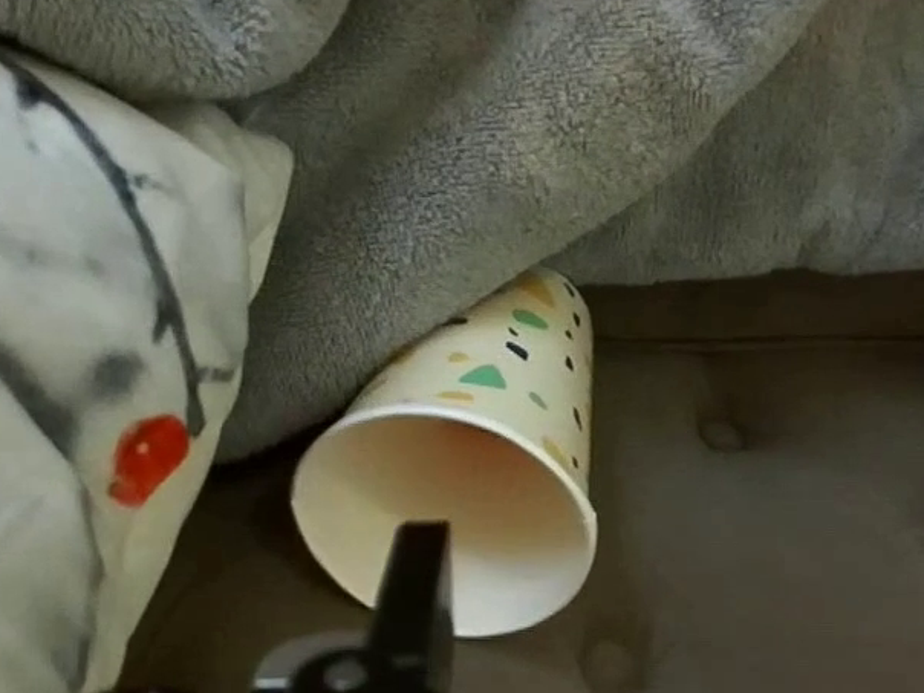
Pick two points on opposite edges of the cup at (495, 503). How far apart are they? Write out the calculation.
Real span ≈ 8.7 cm
Edge pixels: (401, 353), (561, 607)
Span in the image = √((561 - 401)² + (607 - 353)²) = 300 px
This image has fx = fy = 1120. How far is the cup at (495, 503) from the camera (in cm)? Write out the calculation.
Depth = focal length × real span / span in the image = 1120 × 8.7 / 300 = 32.5 cm
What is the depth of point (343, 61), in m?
0.307
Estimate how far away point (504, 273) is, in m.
0.337
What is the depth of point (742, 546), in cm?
39.8
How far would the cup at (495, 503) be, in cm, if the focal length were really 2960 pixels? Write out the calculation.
Depth = focal length × real span / span in the image = 2960 × 8.7 / 300 = 85.8 cm
